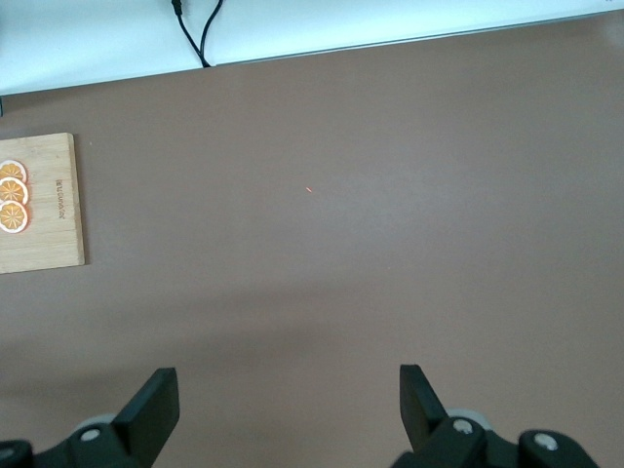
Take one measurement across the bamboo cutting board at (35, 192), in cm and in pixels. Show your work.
Physical size ≈ 23.6 cm
Endpoints: (30, 138), (42, 268)
Size in the image = √((42 - 30)² + (268 - 138)²) = 131 px
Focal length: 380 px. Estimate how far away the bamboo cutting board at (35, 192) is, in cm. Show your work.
Depth = focal length · physical size / size in the image = 380 · 23.6 / 131 = 68.5 cm
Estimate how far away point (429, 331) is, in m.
0.646
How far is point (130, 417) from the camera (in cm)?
11.4
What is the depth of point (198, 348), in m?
0.667
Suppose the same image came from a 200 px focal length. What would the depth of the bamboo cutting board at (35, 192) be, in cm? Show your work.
Depth = focal length · physical size / size in the image = 200 · 23.6 / 131 = 36.0 cm
